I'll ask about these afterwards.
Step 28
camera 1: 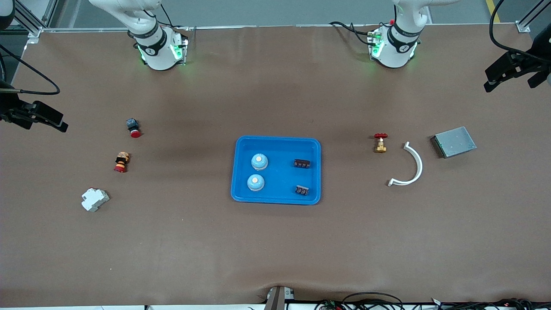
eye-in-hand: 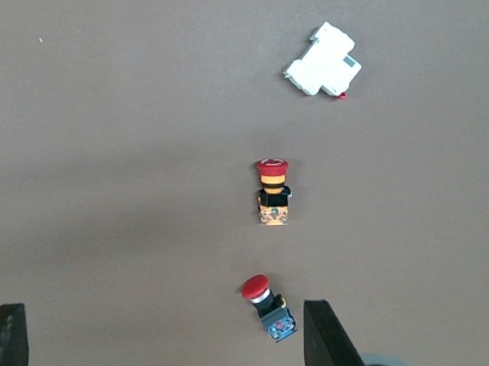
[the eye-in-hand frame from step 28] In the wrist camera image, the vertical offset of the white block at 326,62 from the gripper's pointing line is 103 mm up.
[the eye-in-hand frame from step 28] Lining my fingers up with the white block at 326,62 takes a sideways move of 164 mm right.
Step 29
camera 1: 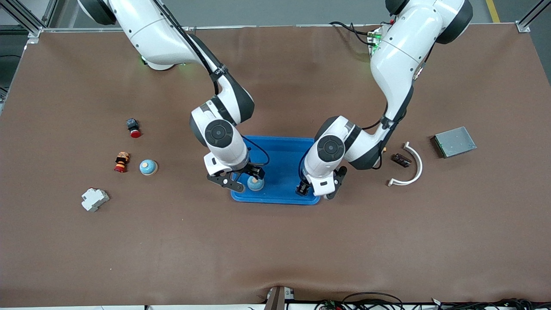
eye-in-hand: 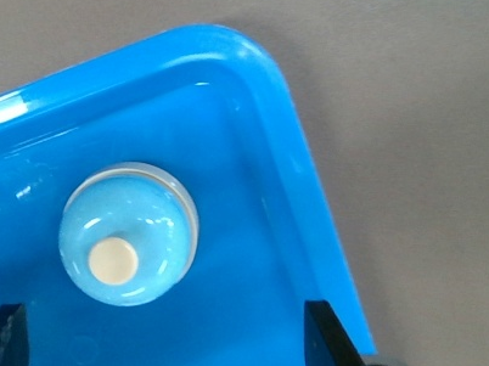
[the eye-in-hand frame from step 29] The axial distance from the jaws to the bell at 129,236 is 29 mm.
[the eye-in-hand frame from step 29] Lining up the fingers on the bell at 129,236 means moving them 16 mm left and 17 mm up.
